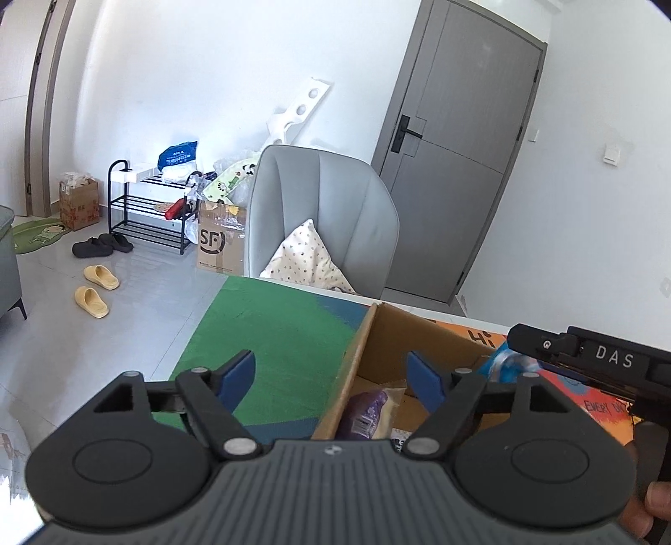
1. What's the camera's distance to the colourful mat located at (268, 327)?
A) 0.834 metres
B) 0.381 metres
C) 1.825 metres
B
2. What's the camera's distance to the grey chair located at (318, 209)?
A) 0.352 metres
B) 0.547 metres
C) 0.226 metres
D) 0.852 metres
D
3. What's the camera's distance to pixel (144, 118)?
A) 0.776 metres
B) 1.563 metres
B
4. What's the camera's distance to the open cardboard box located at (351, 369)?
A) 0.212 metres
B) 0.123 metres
A
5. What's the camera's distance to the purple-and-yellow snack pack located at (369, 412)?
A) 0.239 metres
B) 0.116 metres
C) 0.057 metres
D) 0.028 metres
A
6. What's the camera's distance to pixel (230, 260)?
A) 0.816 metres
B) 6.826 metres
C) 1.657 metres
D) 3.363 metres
C
